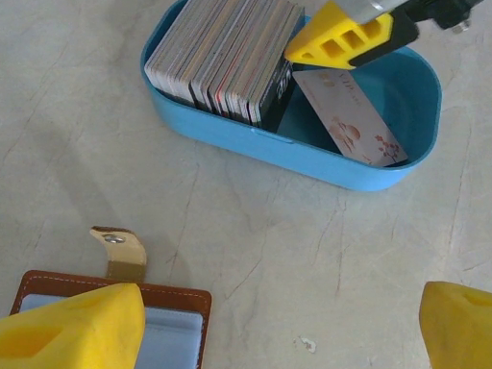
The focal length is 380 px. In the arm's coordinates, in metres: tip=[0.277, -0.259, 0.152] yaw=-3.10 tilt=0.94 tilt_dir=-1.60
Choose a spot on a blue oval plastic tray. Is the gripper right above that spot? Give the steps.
Blue oval plastic tray: pixel (264, 147)
Where the gripper would land: (257, 335)
Error right in the image ≈ 0.001 m
Error up in the image ≈ 0.102 m
Image right, in the arm's axes = (cos(yaw), sin(yaw)) = (cos(-3.10), sin(-3.10)) = (-0.999, -0.042)
Image up, in the arm's axes = (-sin(yaw), cos(yaw)) = (0.042, -0.999)
Move = error right × image right + error up × image up = 0.001 × (-0.999, -0.042) + 0.102 × (0.042, -0.999) = (0.003, -0.102) m
New position = tip + move = (0.277, -0.259) + (0.003, -0.102) = (0.280, -0.361) m
Length of the move = √(0.003² + (-0.102)²) = 0.102 m
Lined up (within 0.02 m)? 0.102 ≥ 0.02, so no
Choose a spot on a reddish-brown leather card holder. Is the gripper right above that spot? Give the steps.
Reddish-brown leather card holder: pixel (169, 339)
Where the gripper would land: (257, 335)
Error right in the image ≈ -0.047 m
Error up in the image ≈ -0.003 m
Image right, in the arm's axes = (cos(yaw), sin(yaw)) = (cos(-3.10), sin(-3.10)) = (-0.999, -0.042)
Image up, in the arm's axes = (-sin(yaw), cos(yaw)) = (0.042, -0.999)
Move = error right × image right + error up × image up = -0.047 × (-0.999, -0.042) + (-0.003) × (0.042, -0.999) = (0.047, 0.005) m
New position = tip + move = (0.277, -0.259) + (0.047, 0.005) = (0.324, -0.254) m
Length of the move = √(0.047² + 0.005²) = 0.047 m
Lined up (within 0.02 m)? 0.047 ≥ 0.02, so no
